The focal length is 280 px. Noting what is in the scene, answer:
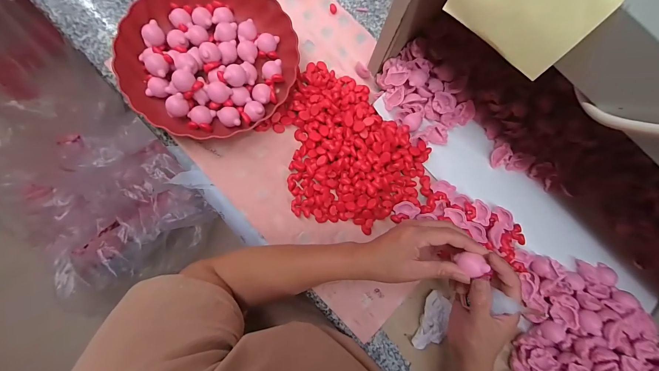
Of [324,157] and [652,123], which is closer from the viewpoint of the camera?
[652,123]

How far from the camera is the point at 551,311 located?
0.397 meters

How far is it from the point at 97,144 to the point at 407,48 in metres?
0.779

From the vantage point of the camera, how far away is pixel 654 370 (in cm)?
37.2

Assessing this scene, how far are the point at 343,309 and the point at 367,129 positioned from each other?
0.262m

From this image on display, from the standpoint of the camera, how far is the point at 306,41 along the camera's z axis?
1.517ft

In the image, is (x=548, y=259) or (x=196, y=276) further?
(x=548, y=259)

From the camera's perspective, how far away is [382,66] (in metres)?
0.424

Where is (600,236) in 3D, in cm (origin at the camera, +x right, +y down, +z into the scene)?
(41.4, 7.7, 43.3)

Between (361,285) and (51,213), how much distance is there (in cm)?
97.3

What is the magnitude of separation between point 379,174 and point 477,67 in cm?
21.5

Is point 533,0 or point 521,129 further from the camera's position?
point 521,129

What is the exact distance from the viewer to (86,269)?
82.9 centimetres

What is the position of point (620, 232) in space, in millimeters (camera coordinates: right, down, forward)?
(429, 70, 418)

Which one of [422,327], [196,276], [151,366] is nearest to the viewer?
[151,366]

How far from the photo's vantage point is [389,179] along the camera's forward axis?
415 mm

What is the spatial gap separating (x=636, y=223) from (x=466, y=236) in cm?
30.3

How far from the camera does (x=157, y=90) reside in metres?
0.403

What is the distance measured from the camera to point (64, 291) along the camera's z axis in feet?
2.619

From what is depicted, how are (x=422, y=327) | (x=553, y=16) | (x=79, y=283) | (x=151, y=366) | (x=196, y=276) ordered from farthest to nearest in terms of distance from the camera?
1. (x=79, y=283)
2. (x=422, y=327)
3. (x=196, y=276)
4. (x=553, y=16)
5. (x=151, y=366)

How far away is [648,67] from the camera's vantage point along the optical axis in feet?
0.652

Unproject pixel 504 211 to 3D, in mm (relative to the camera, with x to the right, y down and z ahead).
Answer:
(258, 39, 419)

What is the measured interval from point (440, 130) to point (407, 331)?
0.979 feet
